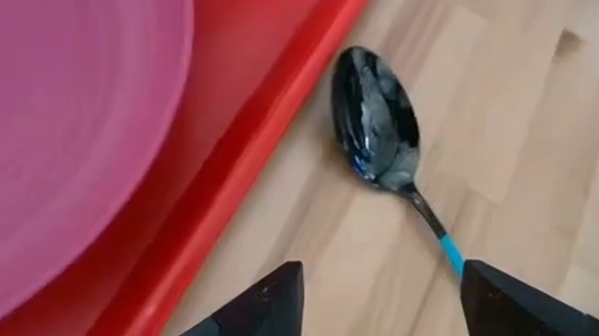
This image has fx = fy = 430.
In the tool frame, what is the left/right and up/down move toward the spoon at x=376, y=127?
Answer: 0.1 in right, then 1.0 in up.
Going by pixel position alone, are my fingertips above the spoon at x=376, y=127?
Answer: No.
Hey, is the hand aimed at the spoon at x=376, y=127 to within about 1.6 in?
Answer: Yes.
